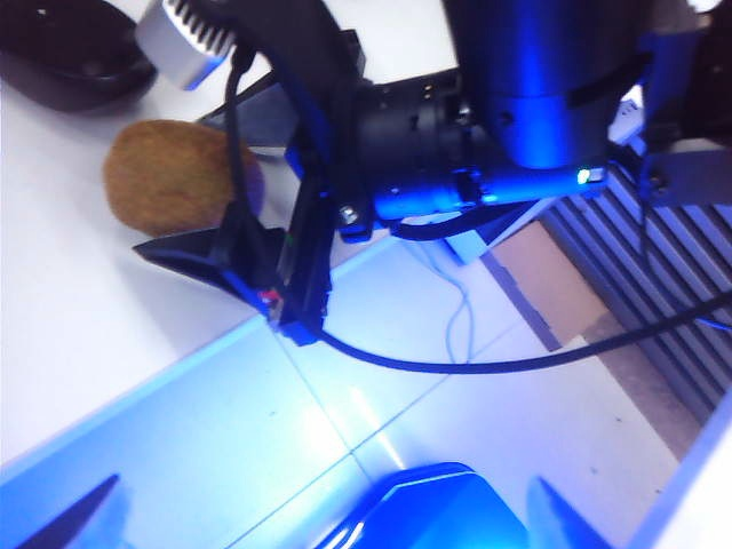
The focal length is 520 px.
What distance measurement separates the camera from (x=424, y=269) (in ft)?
3.85

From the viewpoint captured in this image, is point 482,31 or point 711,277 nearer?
point 482,31

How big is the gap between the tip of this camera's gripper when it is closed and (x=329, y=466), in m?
0.93

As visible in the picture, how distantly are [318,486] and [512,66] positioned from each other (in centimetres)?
92.6

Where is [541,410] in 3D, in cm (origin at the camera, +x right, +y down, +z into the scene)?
(36.2, 29.3, 113.7)

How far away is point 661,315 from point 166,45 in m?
1.23

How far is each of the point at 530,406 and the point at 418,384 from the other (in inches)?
10.33

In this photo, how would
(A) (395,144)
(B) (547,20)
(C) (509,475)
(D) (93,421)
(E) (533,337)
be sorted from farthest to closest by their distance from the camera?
(E) (533,337)
(C) (509,475)
(D) (93,421)
(A) (395,144)
(B) (547,20)

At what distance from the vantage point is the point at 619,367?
4.054 ft

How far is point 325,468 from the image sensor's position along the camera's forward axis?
0.96 meters

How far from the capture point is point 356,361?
1049mm

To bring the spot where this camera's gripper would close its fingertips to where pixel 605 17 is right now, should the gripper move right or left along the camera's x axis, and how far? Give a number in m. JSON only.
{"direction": "right", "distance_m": 0.064}

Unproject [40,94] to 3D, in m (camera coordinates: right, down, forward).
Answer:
(-0.166, -0.090, 0.258)

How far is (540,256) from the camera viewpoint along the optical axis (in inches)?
48.40

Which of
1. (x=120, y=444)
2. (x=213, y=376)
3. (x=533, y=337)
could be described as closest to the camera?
(x=120, y=444)

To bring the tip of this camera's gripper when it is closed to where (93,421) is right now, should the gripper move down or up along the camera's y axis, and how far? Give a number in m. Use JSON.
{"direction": "down", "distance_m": 0.027}

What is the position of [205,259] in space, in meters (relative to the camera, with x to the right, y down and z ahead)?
(-0.069, -0.007, 0.209)

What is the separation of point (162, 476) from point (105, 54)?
31.56 inches

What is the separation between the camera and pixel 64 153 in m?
0.27

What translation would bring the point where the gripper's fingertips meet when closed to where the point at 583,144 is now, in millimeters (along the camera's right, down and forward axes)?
(72, -77, 62)

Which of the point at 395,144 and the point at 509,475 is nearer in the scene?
the point at 395,144

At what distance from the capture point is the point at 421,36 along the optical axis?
1.216 ft

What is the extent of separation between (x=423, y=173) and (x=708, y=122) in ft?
0.30

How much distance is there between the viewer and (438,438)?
1.04 metres

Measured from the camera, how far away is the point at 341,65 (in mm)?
217

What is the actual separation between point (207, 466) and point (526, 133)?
897 mm
